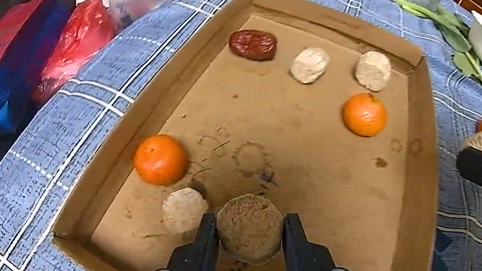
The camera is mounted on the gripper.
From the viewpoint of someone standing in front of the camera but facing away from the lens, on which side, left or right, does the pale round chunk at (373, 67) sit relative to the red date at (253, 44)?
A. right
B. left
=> A
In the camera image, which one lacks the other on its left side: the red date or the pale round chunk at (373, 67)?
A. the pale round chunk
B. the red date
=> B
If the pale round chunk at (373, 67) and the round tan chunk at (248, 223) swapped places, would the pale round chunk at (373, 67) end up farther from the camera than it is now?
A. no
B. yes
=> A
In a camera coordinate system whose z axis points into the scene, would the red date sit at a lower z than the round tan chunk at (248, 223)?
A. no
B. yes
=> A
